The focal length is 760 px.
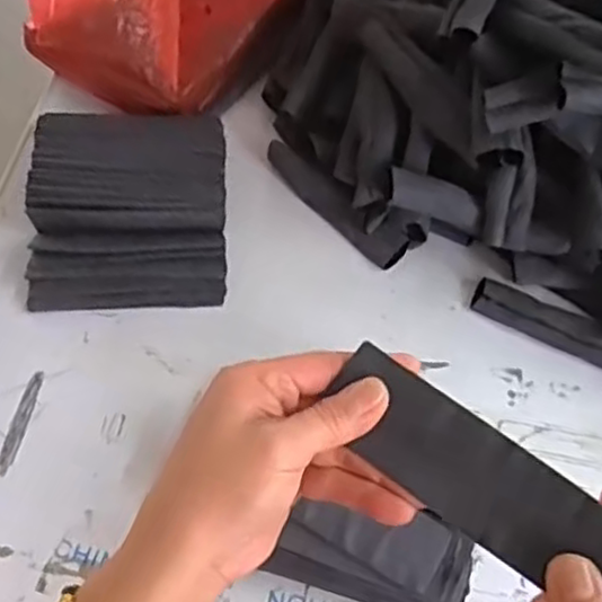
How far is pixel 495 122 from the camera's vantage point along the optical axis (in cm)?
55.0

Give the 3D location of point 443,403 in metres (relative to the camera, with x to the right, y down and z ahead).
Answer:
(0.062, 0.045, 0.331)

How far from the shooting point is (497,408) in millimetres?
578

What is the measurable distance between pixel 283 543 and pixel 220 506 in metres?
0.184

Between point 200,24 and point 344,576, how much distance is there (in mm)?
498

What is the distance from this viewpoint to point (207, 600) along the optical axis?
0.314m

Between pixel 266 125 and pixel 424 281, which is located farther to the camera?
pixel 266 125

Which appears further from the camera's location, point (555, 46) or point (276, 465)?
point (555, 46)

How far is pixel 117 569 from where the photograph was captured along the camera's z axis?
305mm

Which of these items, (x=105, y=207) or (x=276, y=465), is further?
(x=105, y=207)

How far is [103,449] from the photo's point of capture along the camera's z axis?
21.16 inches

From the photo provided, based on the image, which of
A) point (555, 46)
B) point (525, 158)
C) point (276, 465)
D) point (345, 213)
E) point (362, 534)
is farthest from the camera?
point (345, 213)

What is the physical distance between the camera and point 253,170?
67.2 cm

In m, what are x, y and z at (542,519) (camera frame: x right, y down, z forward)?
(0.102, 0.092, 0.316)

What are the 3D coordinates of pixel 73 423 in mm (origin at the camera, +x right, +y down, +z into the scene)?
(-164, 88, 545)

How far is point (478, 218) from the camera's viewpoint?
59.9 cm

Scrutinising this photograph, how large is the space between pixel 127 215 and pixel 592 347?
0.387 meters

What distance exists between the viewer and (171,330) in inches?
23.21

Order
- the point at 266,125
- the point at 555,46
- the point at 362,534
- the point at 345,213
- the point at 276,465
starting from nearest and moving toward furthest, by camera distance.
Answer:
1. the point at 276,465
2. the point at 362,534
3. the point at 555,46
4. the point at 345,213
5. the point at 266,125

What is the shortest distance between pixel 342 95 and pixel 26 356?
34.3 centimetres

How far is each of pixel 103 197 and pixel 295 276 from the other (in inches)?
6.58

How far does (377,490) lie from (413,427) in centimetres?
3.2

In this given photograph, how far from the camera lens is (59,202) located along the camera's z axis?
60.6 cm
